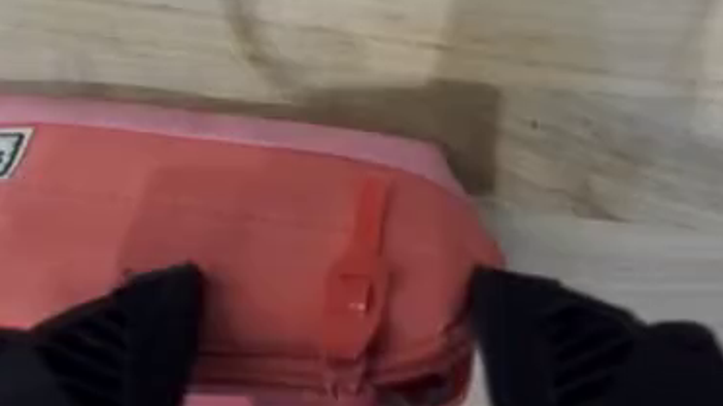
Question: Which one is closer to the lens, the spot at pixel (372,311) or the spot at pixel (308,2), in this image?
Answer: spot at pixel (372,311)

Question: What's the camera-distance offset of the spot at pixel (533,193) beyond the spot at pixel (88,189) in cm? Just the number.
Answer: 3.6

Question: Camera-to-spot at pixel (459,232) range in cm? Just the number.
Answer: 22.4

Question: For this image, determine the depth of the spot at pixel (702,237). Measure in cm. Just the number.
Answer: 26.1

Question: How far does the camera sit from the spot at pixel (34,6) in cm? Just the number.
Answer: 25.2

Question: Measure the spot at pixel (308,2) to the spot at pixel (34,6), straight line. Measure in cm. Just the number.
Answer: 9.9

